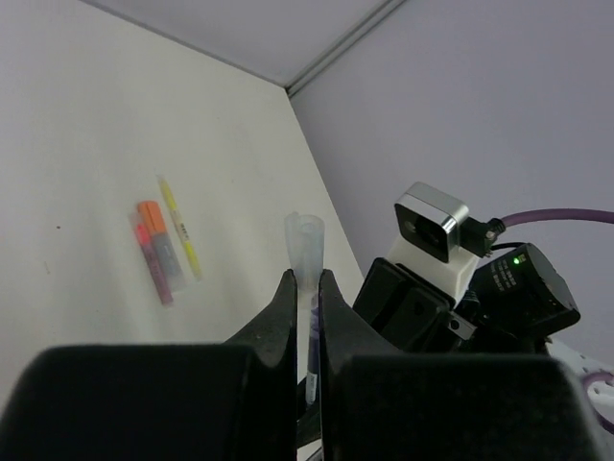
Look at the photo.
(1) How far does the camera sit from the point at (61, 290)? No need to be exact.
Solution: Depth: 36 centimeters.
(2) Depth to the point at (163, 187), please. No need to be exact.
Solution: Roughly 50 centimeters from the viewpoint.
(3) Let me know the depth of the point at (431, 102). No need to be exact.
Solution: Close to 78 centimeters.
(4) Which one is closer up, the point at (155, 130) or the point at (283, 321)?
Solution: The point at (283, 321) is nearer the lens.
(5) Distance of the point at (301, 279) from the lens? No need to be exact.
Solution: About 14 centimeters.
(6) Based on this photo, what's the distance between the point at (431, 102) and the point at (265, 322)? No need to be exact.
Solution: About 79 centimeters.
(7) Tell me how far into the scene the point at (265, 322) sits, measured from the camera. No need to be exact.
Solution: I'd estimate 9 centimeters.
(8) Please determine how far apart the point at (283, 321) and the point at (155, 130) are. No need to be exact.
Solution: ~52 centimeters
